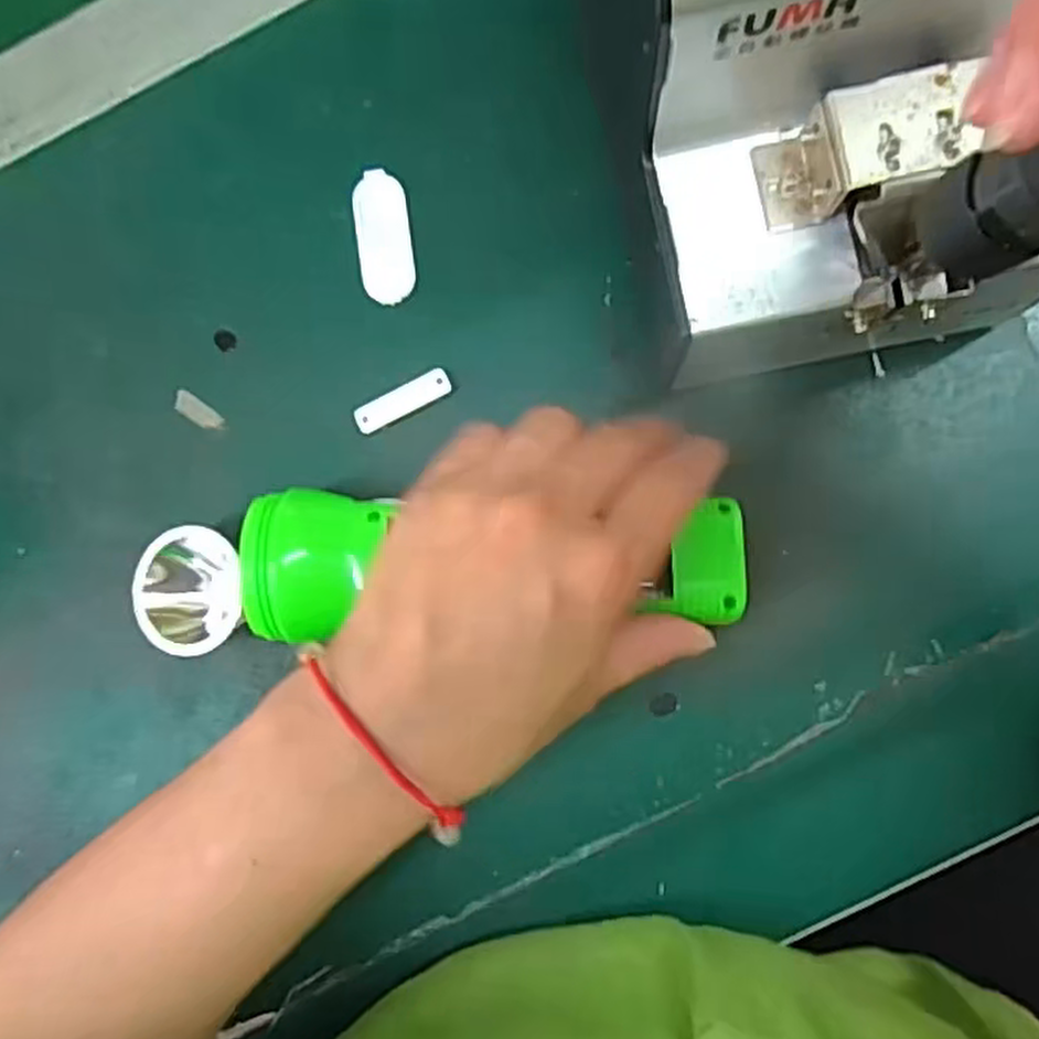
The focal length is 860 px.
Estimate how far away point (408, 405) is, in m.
0.32
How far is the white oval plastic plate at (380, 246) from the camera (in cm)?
33.1
